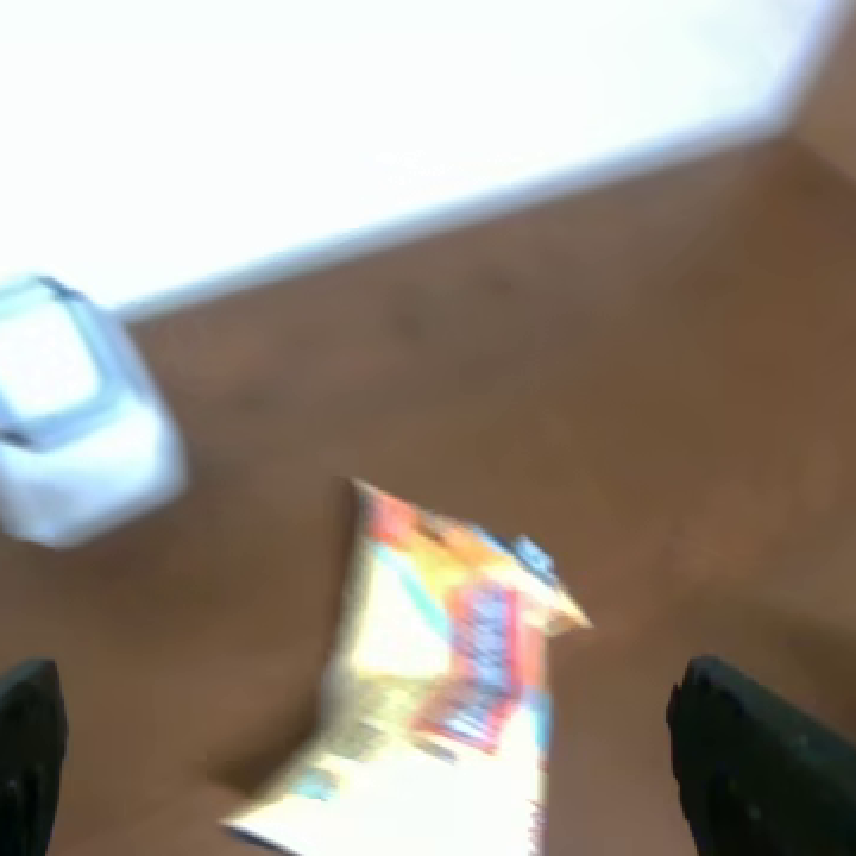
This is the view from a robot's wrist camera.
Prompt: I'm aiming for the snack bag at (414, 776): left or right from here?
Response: right

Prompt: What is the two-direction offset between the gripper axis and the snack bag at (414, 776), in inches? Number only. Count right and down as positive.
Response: (0.8, 7.8)

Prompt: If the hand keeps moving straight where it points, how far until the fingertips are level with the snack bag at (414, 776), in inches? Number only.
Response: 6.0

